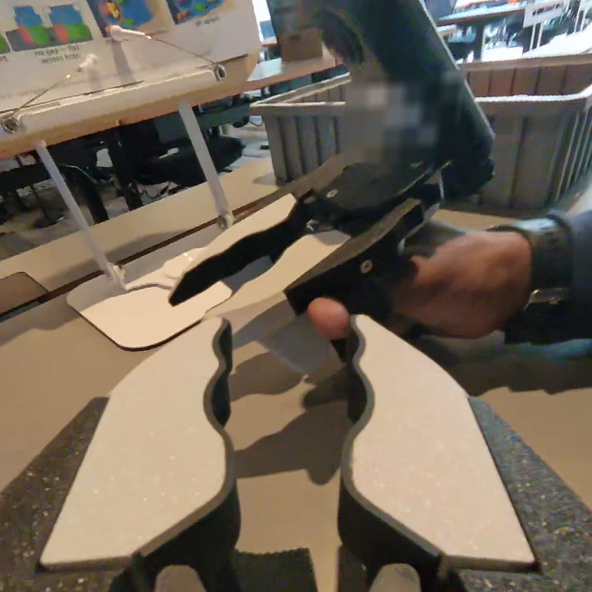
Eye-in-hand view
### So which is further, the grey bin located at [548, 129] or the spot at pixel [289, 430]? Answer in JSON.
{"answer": "grey bin located at [548, 129]"}

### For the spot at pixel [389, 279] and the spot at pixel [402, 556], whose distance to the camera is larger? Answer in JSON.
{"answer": "spot at pixel [389, 279]"}

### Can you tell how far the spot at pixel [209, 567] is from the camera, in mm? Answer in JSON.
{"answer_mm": 67}

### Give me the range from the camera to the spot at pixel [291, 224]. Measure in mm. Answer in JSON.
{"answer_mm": 236}

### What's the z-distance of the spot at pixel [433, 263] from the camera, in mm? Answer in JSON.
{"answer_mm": 218}

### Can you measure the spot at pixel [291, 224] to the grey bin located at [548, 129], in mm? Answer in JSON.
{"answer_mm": 311}

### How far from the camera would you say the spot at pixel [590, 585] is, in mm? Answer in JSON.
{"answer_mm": 53}

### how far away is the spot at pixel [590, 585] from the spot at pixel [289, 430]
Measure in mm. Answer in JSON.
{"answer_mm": 193}

